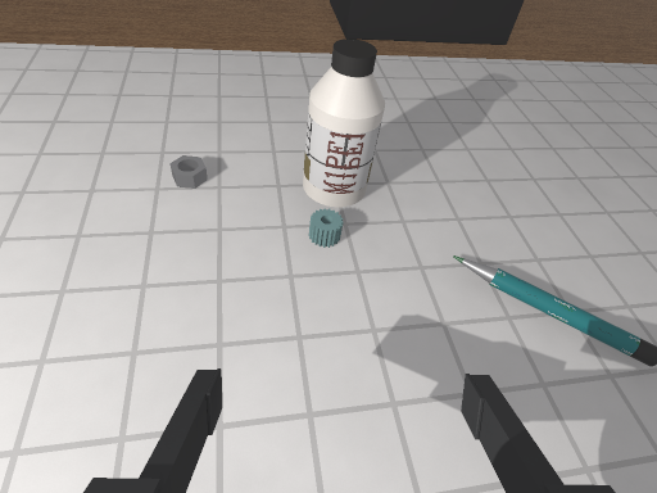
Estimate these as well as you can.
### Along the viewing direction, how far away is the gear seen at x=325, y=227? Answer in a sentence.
The camera is 31.8 cm from the gear seen at x=325, y=227.

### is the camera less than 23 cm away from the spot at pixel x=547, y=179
no

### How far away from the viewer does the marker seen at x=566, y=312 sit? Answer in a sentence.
I'd estimate 29.6 cm.

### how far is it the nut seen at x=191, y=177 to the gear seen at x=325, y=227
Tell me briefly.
About 12.0 cm apart.

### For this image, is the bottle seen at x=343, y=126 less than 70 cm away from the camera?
yes

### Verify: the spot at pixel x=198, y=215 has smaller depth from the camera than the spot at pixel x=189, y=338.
no

